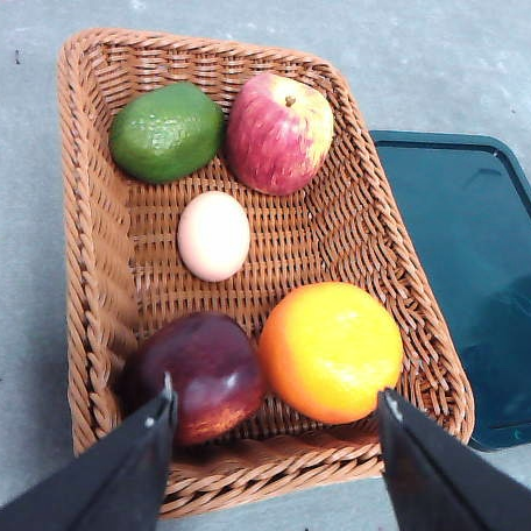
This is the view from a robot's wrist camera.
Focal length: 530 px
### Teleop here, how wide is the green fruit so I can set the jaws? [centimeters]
5.3

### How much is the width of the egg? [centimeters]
4.3

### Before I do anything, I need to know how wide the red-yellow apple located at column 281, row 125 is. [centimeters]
6.7

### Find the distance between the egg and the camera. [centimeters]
30.9

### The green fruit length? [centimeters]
7.6

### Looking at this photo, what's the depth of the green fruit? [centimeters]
32.2

